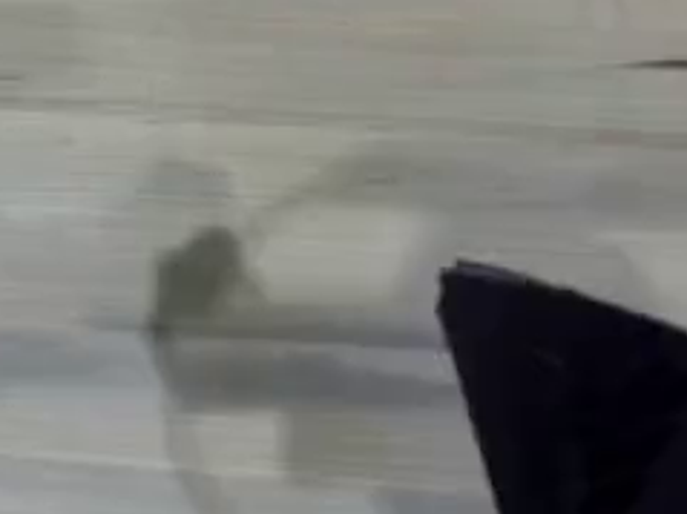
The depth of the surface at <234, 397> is 0.434m.
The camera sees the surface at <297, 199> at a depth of 0.432m.
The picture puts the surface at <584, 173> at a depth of 0.439m.
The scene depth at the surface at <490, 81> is 0.435m.
